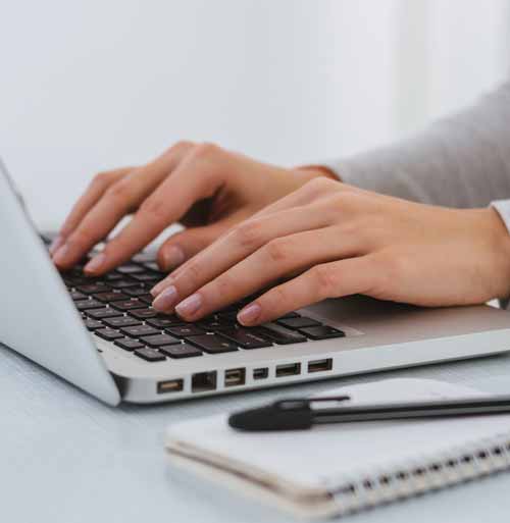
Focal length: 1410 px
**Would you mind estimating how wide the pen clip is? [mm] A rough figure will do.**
4 mm

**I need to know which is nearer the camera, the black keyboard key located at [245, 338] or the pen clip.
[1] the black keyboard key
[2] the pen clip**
2

